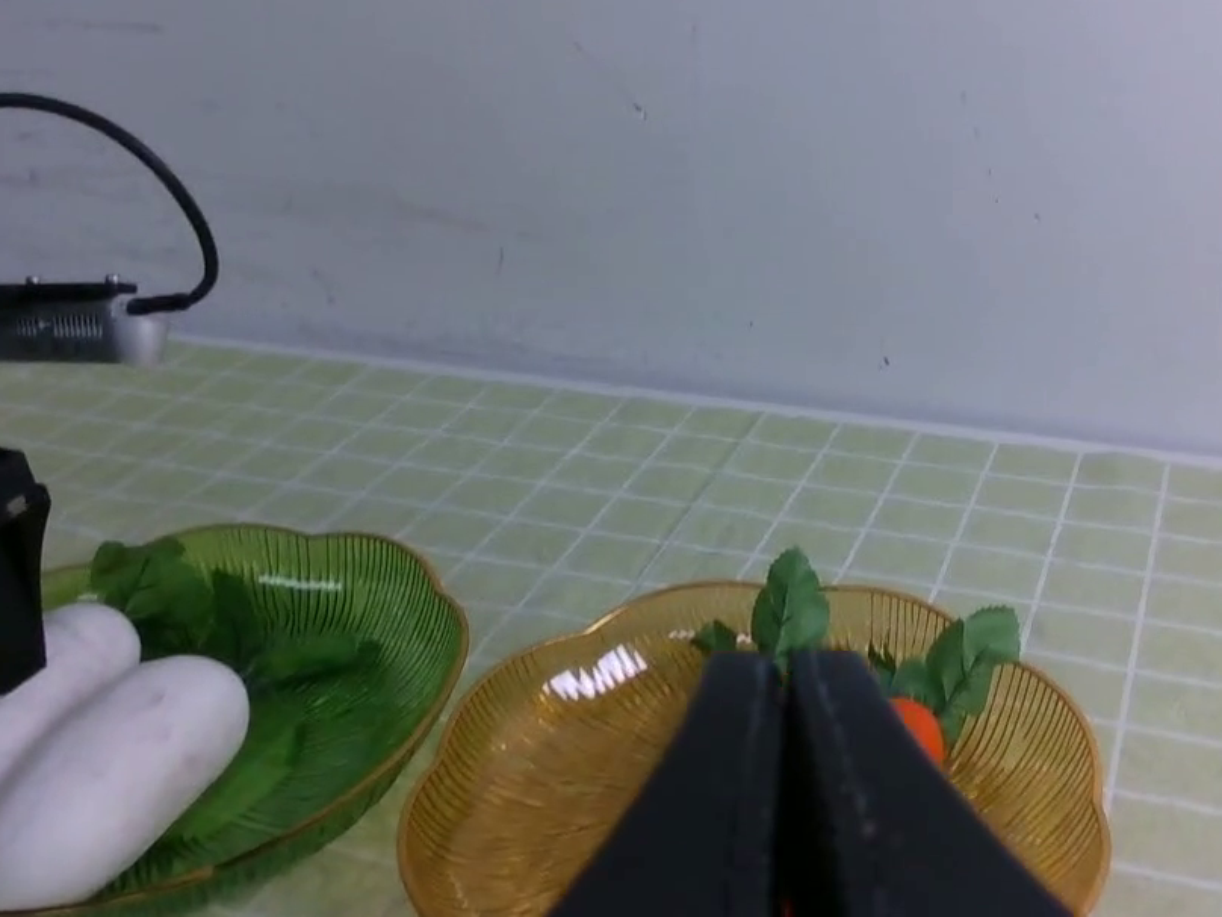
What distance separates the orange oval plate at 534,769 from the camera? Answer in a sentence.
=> The orange oval plate at 534,769 sits 0.546 metres from the camera.
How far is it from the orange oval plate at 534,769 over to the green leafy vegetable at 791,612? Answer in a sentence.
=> The distance of the orange oval plate at 534,769 from the green leafy vegetable at 791,612 is about 0.121 metres.
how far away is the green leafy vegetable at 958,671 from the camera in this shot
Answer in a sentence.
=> The distance between the lens and the green leafy vegetable at 958,671 is 0.556 metres.
